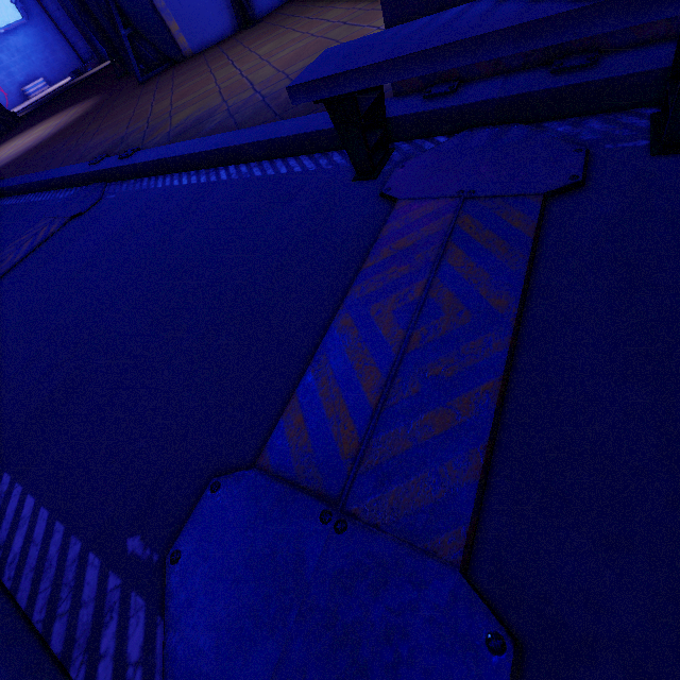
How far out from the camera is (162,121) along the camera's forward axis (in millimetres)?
5363

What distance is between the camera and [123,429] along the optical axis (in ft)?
5.51

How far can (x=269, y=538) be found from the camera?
1.11 metres

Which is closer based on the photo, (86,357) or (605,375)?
(605,375)

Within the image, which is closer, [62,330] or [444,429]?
[444,429]

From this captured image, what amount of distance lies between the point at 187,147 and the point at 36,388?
3.01 m

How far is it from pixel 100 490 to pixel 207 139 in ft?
12.1

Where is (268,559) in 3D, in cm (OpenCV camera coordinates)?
(-23, 69, 108)

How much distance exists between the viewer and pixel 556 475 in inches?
38.9

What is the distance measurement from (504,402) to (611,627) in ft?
1.94

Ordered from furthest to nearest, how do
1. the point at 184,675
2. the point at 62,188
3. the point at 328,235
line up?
the point at 62,188
the point at 328,235
the point at 184,675

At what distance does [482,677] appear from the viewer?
776 mm

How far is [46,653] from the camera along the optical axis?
45.1 inches

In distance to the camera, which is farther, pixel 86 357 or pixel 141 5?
pixel 141 5

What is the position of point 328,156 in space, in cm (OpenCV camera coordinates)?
(-9, -151, 281)

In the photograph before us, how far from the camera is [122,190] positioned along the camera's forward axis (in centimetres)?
417

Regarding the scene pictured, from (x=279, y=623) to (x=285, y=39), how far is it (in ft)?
26.7

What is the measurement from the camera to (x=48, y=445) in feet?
5.88

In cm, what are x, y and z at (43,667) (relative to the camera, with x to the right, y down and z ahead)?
(-96, 106, 110)

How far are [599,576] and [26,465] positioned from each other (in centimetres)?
244

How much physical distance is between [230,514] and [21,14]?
164 feet

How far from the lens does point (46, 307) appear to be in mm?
2848

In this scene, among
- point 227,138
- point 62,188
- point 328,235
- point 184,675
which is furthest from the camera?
point 62,188
